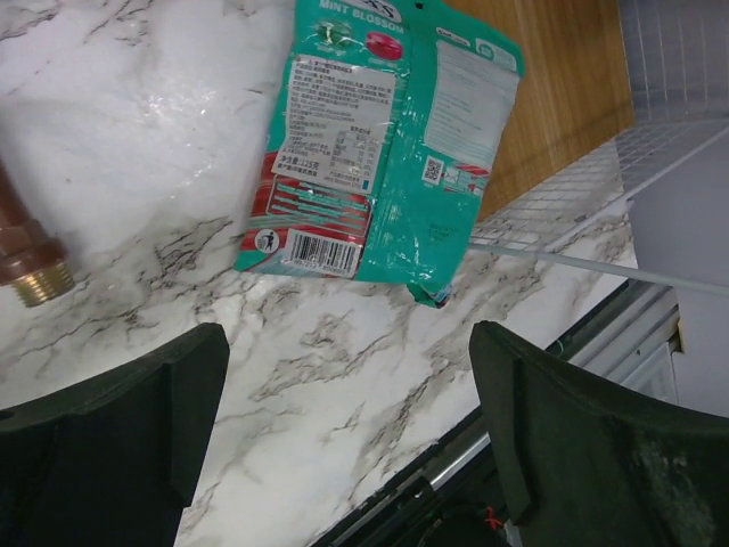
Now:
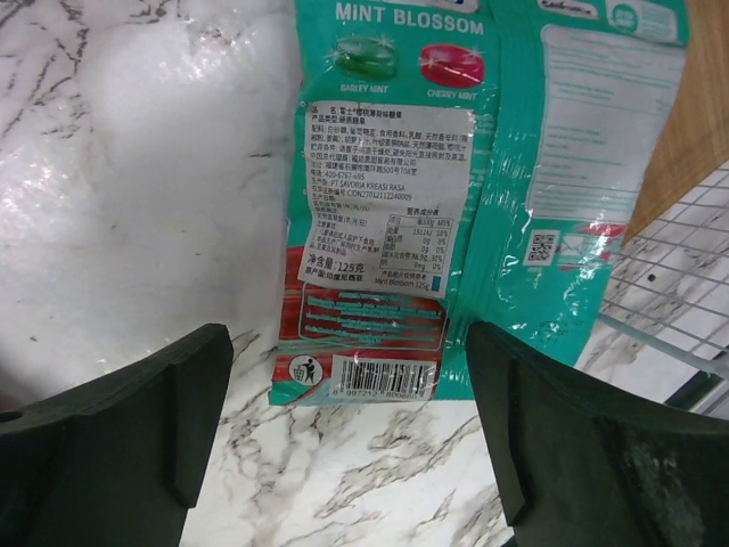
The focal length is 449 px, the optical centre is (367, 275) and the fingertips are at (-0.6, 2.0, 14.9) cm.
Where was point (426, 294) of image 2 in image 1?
[358, 191]
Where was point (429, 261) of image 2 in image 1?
[362, 169]
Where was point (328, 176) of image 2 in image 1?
[302, 102]
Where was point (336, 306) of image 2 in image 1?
[296, 192]
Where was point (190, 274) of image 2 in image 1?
[191, 161]
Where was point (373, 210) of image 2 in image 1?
[328, 127]
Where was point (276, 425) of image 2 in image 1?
[232, 302]
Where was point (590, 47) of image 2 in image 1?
[464, 57]
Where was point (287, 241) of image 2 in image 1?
[265, 149]
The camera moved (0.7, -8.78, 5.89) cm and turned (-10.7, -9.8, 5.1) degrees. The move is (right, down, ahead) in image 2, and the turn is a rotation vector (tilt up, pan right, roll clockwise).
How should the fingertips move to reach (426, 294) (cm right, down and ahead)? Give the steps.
Match in image 1: (358, 191)
Lens distortion: small
Without the rotation = (358, 191) rotated by (10.7, 9.8, -5.1) degrees = (425, 96)
Parallax in y = 96 - 294 = -198 px
Pixels from centre = 96 - 275 = -179 px
Depth = (focal length × move down - pixels from centre × move ahead) / parallax = (449 × (-8.78) - (-179) × 5.89) / (-198) = (-3942.22 - (-1054.31)) / (-198) = -2887.91 / (-198) = 14.6 cm
Right of the camera = (x - centre x) × depth / focal length = (426 - 367) × 14.6 / 449 = 1.9 cm
Down from the camera = (y - centre y) × depth / focal length = (294 - 275) × 14.6 / 449 = 0.6 cm
From the fingertips = (right, down, depth) - fingertips = (1.9, 0.6, 14.6) - (-0.6, 2.0, 14.9) = (2.5, -1.4, -0.3) cm
Between the fingers? maybe
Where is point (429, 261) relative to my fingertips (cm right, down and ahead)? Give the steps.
Match in image 1: (362, 169)
Lens distortion: small
Without the rotation = (362, 169) rotated by (10.7, 9.8, -5.1) degrees = (428, 71)
Parallax in y = 71 - 261 = -190 px
Pixels from centre = 71 - 275 = -204 px
Depth = (focal length × move down - pixels from centre × move ahead) / parallax = (449 × (-8.78) - (-204) × 5.89) / (-190) = (-3942.22 - (-1201.56)) / (-190) = -2740.66 / (-190) = 14.4 cm
Right of the camera = (x - centre x) × depth / focal length = (429 - 367) × 14.4 / 449 = 2.0 cm
Down from the camera = (y - centre y) × depth / focal length = (261 - 275) × 14.4 / 449 = -0.4 cm
From the fingertips = (right, down, depth) - fingertips = (2.0, -0.4, 14.4) - (-0.6, 2.0, 14.9) = (2.6, -2.4, -0.5) cm
Between the fingers? no
